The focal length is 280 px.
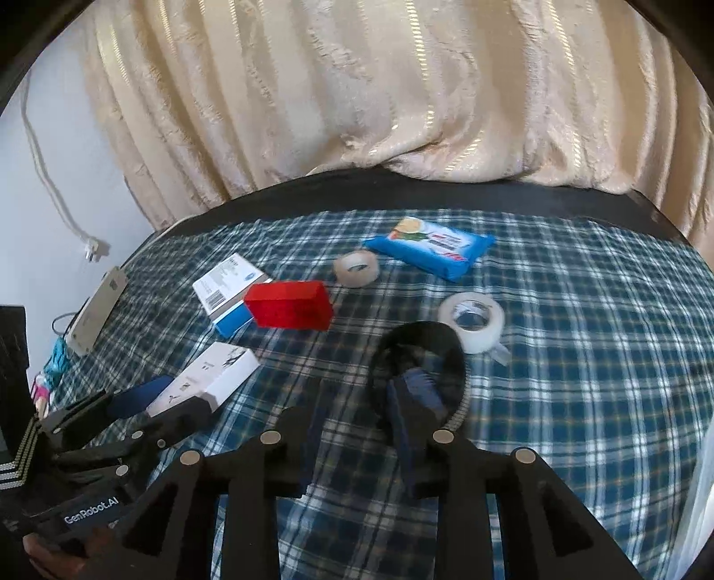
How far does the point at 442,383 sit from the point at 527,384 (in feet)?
0.17

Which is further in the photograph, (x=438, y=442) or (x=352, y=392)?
(x=352, y=392)

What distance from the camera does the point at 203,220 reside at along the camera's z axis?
48.8 cm

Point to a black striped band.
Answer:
[424,344]

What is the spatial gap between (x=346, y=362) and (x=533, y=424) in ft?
0.40

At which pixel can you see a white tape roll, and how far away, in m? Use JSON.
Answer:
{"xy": [472, 319], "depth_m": 0.178}

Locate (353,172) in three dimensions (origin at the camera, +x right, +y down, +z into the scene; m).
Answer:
(-0.009, -0.229, 0.405)

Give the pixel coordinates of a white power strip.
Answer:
(98, 308)

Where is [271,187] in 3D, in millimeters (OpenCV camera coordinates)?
(-168, -245, 473)

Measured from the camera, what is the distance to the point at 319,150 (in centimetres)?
40.4

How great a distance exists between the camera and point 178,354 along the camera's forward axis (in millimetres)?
220

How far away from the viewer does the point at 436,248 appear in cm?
20.8

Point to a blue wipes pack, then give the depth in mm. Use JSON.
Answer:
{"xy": [431, 246], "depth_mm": 212}

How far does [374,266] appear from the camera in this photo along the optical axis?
22.5 centimetres

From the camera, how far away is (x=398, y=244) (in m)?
0.23

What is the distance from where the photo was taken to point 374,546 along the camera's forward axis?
0.318ft

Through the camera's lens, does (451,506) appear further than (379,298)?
No

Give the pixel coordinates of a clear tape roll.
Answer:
(356, 267)

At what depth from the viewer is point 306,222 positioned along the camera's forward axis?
1.113 ft

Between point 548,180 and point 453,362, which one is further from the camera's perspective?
point 548,180

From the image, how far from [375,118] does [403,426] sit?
1.394 feet

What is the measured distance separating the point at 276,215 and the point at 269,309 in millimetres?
242
